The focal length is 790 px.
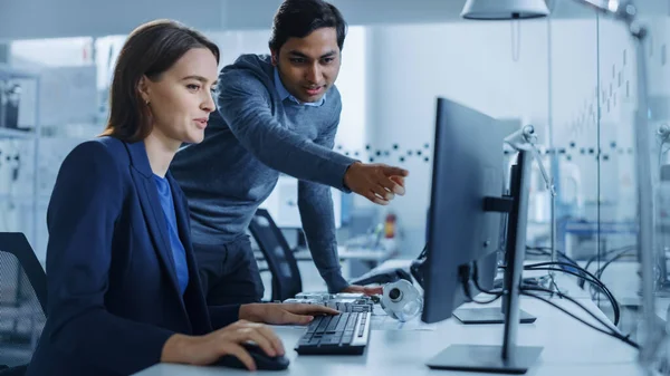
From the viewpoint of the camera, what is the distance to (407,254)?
6582mm

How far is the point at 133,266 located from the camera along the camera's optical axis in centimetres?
139

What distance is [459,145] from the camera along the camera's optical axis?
1183 mm

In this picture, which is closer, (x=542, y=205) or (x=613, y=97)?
(x=613, y=97)

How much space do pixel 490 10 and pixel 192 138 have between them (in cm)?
165

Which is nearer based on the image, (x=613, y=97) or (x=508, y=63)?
(x=613, y=97)

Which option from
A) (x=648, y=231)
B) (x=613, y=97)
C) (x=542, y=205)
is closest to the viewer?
(x=648, y=231)

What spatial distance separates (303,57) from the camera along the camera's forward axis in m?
2.06

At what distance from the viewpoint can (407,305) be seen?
5.65ft

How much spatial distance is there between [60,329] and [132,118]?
0.47 m

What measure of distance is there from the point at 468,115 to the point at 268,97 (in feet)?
3.31

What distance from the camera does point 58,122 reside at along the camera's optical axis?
19.1 ft

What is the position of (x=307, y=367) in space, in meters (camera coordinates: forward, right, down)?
(1.22, -0.04, 0.28)

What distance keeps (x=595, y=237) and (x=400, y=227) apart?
3.27 m

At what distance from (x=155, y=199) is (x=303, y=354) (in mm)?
406

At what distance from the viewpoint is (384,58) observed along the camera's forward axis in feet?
22.5

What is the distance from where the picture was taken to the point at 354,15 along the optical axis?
552 centimetres

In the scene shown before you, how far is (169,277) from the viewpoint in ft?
4.74

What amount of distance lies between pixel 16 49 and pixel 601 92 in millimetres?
4664

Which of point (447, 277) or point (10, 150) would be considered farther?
point (10, 150)

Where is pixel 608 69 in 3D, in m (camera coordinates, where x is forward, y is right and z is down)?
(2.88, 0.99, -0.43)

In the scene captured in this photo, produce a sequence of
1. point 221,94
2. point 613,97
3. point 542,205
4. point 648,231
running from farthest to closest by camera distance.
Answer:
point 542,205, point 613,97, point 221,94, point 648,231

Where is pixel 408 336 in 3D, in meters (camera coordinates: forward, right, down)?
(1.56, 0.14, 0.29)
